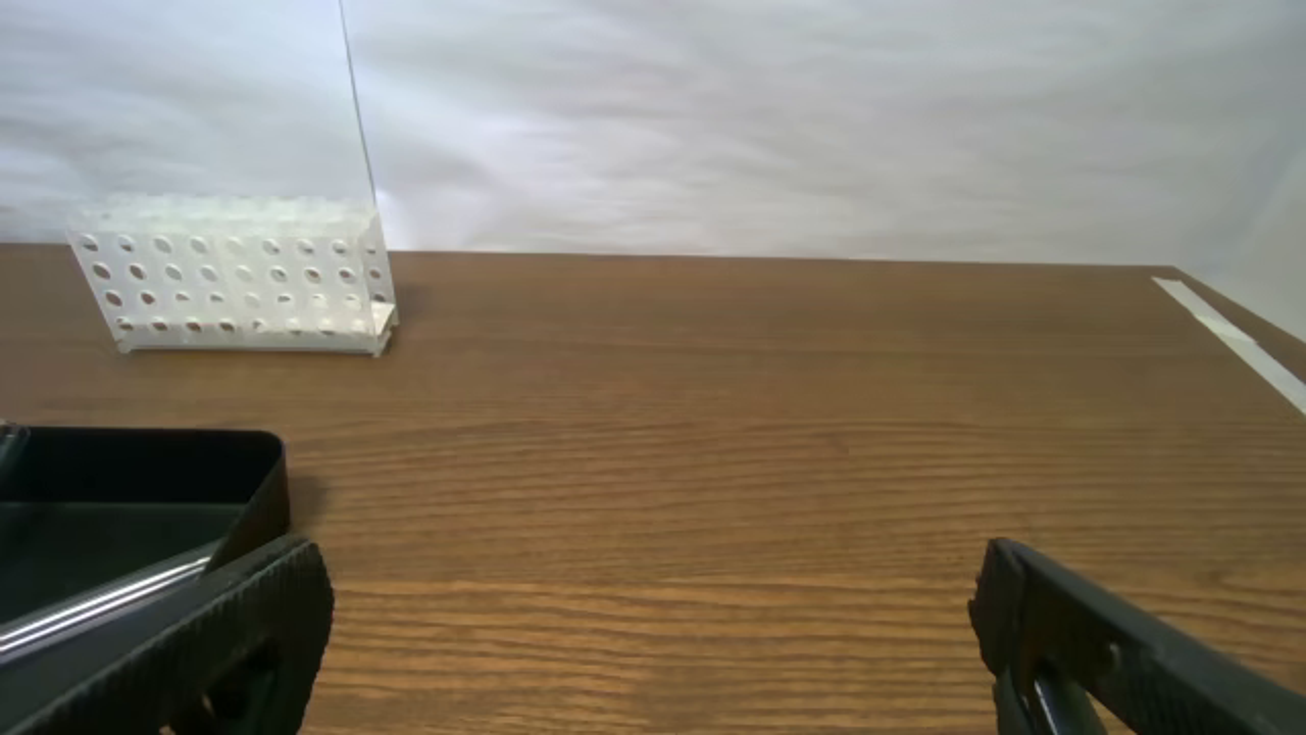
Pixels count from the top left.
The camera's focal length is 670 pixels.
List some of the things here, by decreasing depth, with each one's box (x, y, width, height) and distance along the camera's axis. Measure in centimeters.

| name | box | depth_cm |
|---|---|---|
| white perforated basket | [67, 196, 331, 159] | 43.2 |
| black plastic tray | [0, 427, 290, 200] | 33.2 |

